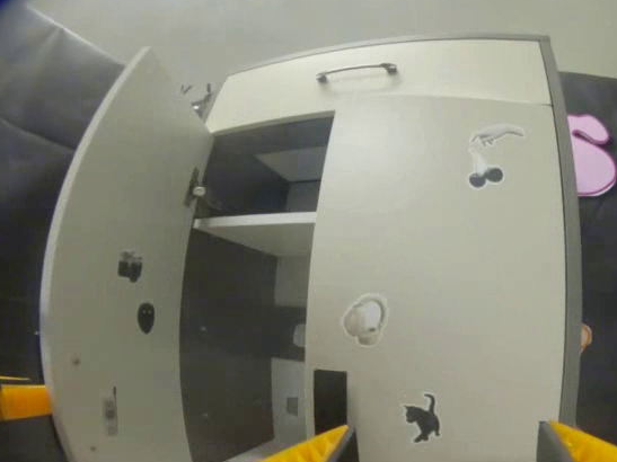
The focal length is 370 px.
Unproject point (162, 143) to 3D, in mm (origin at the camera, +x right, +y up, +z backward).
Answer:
(-204, 133, -452)

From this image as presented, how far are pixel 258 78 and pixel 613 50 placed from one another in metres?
1.97

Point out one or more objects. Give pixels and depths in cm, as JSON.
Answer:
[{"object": "shelf", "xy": [263, 228], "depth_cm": 52.7}]

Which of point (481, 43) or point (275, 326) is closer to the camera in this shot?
point (481, 43)

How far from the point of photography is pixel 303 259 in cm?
73.0

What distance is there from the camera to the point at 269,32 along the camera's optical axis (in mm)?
1787

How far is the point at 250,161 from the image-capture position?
2.171ft

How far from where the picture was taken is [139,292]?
16.52 inches

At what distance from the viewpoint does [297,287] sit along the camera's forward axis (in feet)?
2.37

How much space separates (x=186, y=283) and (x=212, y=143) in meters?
0.24

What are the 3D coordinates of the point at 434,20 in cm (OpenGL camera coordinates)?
(51.1, 127.1, -153.1)

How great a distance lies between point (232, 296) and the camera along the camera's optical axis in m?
0.61

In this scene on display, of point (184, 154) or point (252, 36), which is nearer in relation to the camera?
point (184, 154)

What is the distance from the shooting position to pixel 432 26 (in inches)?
61.99

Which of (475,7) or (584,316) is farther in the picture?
(475,7)

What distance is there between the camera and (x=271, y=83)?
0.55 meters

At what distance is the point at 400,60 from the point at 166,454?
2.270 ft

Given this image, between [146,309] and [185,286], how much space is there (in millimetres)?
88
